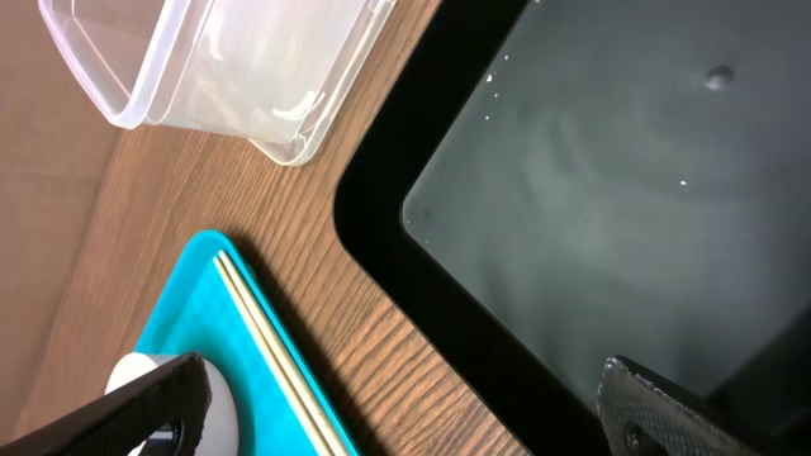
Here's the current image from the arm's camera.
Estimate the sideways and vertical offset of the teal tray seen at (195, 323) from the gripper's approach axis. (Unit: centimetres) 16.8 cm left, 13.8 cm down
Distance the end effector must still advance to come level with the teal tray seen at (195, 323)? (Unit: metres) 0.196 m
